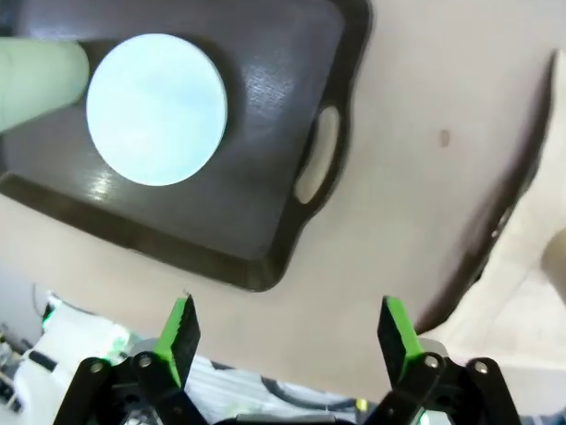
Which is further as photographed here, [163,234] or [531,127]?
[163,234]

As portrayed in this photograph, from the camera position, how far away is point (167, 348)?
100 mm

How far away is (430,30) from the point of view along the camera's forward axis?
226mm

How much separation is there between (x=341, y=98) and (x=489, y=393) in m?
0.214

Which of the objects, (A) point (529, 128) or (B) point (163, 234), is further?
(B) point (163, 234)

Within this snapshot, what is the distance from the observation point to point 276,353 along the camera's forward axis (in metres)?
0.389

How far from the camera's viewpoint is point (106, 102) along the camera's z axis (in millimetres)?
221

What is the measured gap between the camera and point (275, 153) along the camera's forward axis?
0.282 m

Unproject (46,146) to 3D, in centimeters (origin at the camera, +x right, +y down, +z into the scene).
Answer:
(-26.1, -7.4, 30.2)

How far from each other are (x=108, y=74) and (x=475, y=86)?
0.294m

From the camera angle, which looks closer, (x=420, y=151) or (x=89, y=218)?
(x=420, y=151)

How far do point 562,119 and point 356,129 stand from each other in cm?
19.3

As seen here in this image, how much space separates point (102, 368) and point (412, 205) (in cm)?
27.5

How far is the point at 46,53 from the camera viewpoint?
7.75 inches

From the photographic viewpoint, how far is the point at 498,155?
0.854 feet

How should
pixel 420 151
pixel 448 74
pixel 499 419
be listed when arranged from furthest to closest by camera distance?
pixel 420 151, pixel 448 74, pixel 499 419

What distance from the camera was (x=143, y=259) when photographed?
35.2 cm

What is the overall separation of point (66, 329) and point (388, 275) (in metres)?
0.547

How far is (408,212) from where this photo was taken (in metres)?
0.294

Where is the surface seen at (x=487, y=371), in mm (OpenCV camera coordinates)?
(65, 50, 84)

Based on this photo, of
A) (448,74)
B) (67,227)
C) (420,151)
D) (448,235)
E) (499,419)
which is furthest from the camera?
(67,227)

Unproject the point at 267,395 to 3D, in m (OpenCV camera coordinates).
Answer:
(-0.034, 0.398, 0.655)

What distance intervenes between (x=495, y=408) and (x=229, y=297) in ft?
1.040
